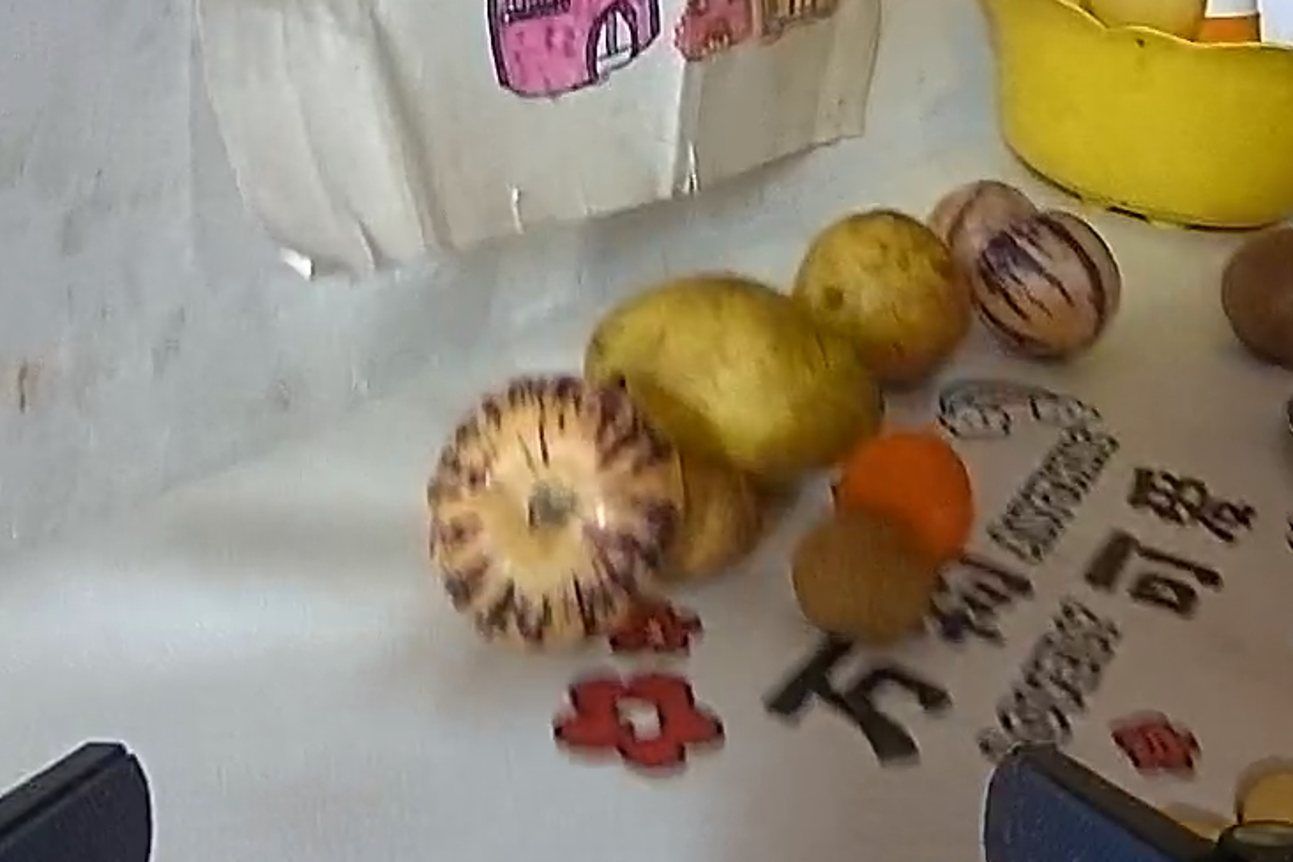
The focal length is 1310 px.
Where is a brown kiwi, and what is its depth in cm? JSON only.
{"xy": [859, 576], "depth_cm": 26.0}
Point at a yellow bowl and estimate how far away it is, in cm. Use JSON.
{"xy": [1164, 117], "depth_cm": 51.7}
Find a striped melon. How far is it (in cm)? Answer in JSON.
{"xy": [551, 509], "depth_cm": 23.7}
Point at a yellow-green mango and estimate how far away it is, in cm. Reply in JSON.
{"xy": [732, 373], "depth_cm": 28.6}
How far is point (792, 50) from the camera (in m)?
0.469
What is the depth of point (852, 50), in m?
0.526
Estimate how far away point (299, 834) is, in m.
0.206
